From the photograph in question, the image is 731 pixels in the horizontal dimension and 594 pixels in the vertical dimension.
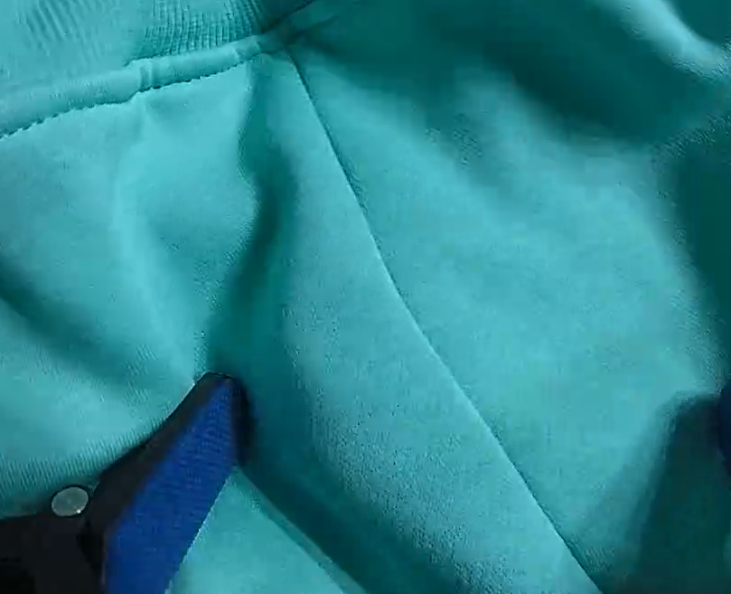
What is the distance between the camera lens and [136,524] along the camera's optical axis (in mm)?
74

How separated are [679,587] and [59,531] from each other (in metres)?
0.11

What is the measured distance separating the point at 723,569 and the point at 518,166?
0.10 metres

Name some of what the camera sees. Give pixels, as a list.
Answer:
- teal fabric (484, 151)

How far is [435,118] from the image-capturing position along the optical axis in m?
0.11

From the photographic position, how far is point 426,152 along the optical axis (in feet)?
0.37

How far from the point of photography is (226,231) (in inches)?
4.49

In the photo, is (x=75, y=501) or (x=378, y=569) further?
(x=378, y=569)

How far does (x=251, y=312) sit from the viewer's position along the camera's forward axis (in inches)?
4.44

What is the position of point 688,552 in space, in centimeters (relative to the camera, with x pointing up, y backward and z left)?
(-5.6, -9.3, -6.3)

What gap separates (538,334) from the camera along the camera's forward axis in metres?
0.10

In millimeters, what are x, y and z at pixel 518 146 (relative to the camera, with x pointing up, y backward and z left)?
(31, -110, -31)

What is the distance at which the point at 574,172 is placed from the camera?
0.11m

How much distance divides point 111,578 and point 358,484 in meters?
0.05

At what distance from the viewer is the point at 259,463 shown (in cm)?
11.1

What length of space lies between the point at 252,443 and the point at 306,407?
0.70 inches
